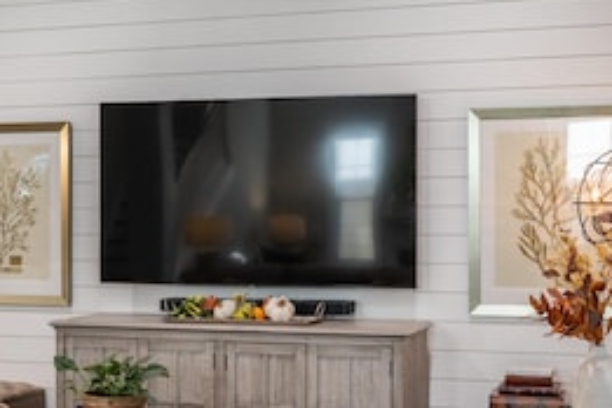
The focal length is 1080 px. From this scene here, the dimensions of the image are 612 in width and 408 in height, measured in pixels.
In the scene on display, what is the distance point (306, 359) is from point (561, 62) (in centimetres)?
186

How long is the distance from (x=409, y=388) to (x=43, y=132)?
2570 mm

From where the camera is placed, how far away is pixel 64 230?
5992 mm

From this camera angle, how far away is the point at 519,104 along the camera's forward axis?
17.2 ft

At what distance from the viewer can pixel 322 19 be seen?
5.57 meters

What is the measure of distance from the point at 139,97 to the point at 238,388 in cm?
176

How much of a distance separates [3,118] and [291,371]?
2.38 metres

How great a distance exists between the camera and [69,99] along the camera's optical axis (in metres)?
6.04

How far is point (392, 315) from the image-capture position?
17.7 feet

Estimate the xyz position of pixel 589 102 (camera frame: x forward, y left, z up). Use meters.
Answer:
(5.12, -1.33, 0.48)

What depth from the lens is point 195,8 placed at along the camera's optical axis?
5802 millimetres

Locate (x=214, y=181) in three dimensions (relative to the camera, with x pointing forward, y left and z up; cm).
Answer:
(564, 48, 11)

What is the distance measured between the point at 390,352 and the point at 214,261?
1211 mm

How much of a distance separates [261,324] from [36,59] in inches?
83.8

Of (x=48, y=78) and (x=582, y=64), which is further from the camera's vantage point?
(x=48, y=78)

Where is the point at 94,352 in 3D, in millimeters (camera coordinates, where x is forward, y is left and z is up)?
(5370, 1058, -747)

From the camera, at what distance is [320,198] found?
544cm

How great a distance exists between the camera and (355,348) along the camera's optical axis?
16.1 ft

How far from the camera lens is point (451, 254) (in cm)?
530
